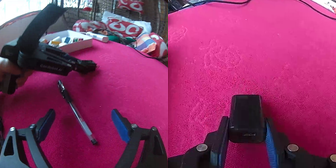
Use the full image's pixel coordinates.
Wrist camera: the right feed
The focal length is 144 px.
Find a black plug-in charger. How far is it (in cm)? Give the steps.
Location: (247, 118)
Edge pixels: (229, 118), (264, 118)
Span in pixels = 264 - 229 = 35 px
True span ≈ 2.7 cm
Distance from the camera = focal length * true span / span in pixels = 144 * 2.7 / 35 = 11.1 cm
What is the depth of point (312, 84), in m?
0.182
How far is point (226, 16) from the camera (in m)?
0.274
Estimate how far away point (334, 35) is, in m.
0.288
